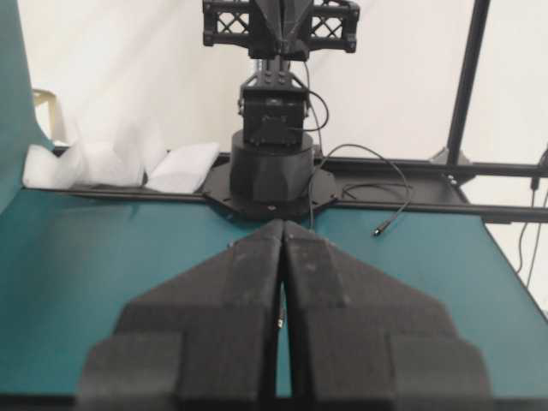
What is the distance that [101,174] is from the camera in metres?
0.908
